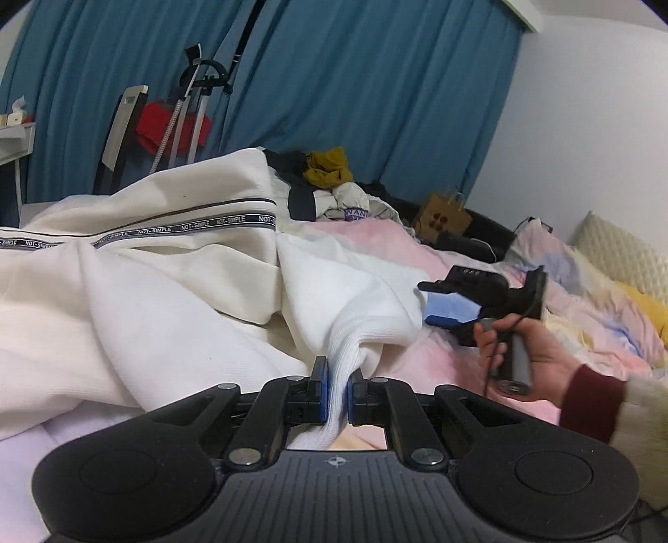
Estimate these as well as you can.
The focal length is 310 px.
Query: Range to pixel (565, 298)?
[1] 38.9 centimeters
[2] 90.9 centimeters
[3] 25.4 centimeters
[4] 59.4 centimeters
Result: [2] 90.9 centimeters
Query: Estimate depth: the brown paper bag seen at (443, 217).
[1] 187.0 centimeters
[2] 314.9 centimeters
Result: [1] 187.0 centimeters
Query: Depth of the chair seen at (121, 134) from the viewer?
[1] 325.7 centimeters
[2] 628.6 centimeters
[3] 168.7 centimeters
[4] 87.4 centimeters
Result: [4] 87.4 centimeters
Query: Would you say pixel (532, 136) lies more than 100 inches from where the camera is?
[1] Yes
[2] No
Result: [2] No
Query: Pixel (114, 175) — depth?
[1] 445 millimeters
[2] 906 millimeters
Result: [2] 906 millimeters
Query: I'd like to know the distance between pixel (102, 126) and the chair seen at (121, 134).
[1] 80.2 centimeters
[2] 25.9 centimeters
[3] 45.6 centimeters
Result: [3] 45.6 centimeters
